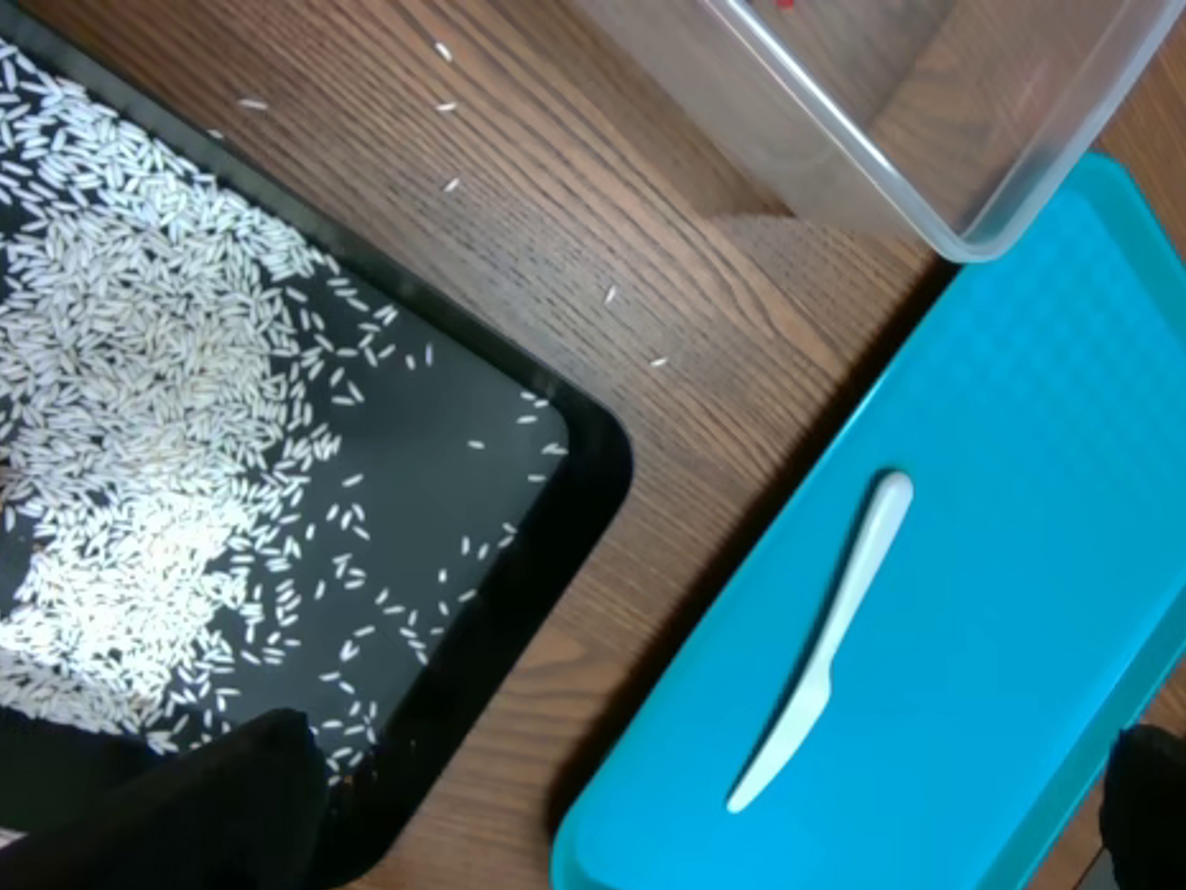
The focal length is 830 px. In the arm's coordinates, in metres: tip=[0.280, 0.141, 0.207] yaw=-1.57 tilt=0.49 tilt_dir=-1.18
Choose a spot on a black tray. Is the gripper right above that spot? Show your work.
Black tray: pixel (6, 768)
Spot straight below the gripper: (430, 406)
Error right in the picture ≈ -0.127 m
Error up in the picture ≈ -0.091 m
Picture right, in the arm's axes = (cos(yaw), sin(yaw)) = (cos(-1.57), sin(-1.57)) = (0.001, -1.000)
Picture up, in the arm's axes = (-sin(yaw), cos(yaw)) = (1.000, 0.001)
Move = error right × picture right + error up × picture up = -0.127 × (0.001, -1.000) + (-0.091) × (1.000, 0.001) = (-0.091, 0.127) m
Target = tip + move = (0.280, 0.141) + (-0.091, 0.127) = (0.189, 0.268) m
Distance to move = √((-0.091)² + 0.127²) = 0.156 m
Lined up (within 0.02 m)? 0.156 ≥ 0.02, so no
